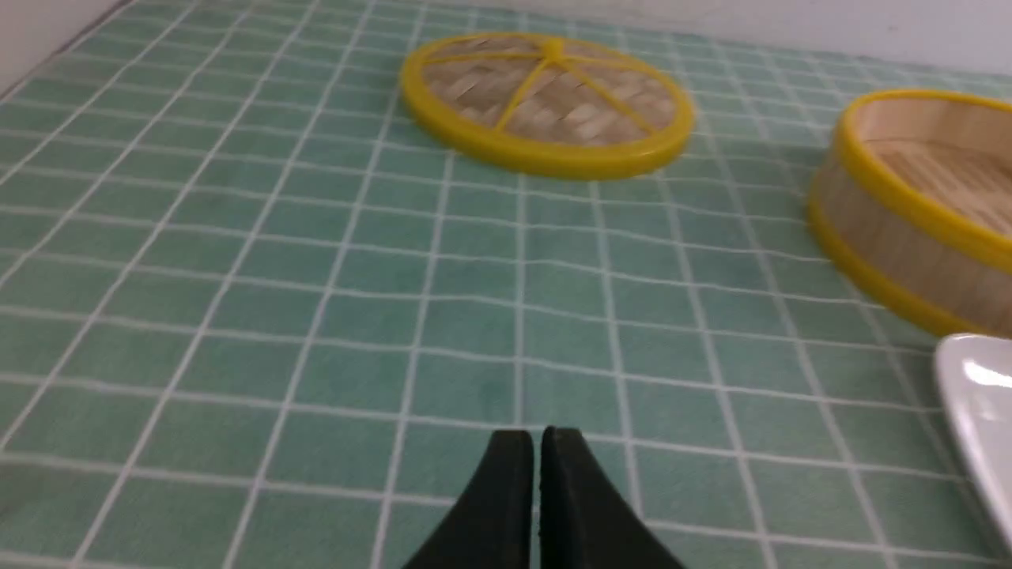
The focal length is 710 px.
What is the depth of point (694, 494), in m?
0.29
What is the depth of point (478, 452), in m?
0.29
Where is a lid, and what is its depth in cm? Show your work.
Pixel: (542, 103)
Endpoints: (404, 85), (690, 126)
Span in pixels = √((690 - 404)² + (126 - 85)²) = 289 px
True span ≈ 20.9 cm
Depth = focal length × true span / span in pixels = 710 × 20.9 / 289 = 51.3 cm
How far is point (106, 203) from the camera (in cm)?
39.1
